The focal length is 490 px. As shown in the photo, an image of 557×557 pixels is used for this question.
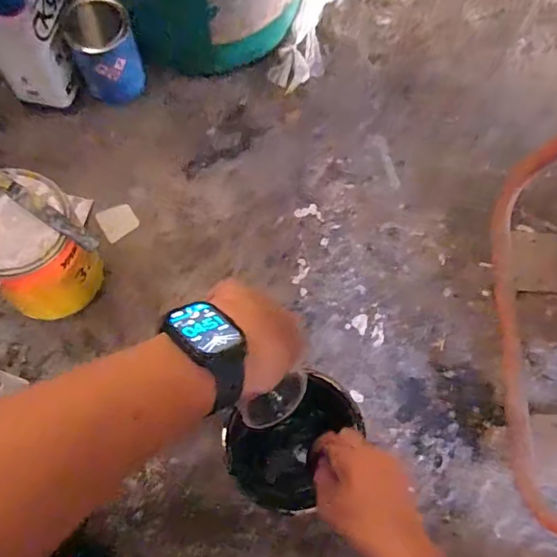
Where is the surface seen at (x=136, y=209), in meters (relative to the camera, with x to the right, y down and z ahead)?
(-0.245, -0.113, 0.873)

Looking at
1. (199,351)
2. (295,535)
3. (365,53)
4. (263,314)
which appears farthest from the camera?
(365,53)

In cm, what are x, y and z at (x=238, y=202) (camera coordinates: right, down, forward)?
(-7.1, -12.8, 89.0)

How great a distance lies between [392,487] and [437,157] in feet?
2.261

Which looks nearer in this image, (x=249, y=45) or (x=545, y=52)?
(x=249, y=45)

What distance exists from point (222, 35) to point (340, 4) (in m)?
0.281

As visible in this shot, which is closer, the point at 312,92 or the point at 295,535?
the point at 295,535

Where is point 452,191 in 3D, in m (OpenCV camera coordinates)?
(0.320, -0.154, 0.934)

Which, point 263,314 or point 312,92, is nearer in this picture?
point 263,314

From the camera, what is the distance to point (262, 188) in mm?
901

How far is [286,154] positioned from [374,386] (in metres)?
0.443

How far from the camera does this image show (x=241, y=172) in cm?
91.1

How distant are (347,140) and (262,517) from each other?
2.212ft

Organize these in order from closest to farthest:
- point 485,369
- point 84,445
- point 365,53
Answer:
point 84,445 → point 485,369 → point 365,53

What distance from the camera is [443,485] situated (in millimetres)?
733

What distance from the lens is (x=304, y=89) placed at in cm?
96.6

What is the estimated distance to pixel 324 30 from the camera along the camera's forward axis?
99.8 centimetres

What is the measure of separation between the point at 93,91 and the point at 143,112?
0.089 meters

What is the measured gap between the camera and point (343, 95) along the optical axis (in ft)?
3.187

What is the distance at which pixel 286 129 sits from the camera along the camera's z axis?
0.934 metres

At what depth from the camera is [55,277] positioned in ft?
2.266

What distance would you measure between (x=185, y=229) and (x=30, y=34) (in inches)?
14.35

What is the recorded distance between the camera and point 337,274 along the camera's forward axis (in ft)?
2.747
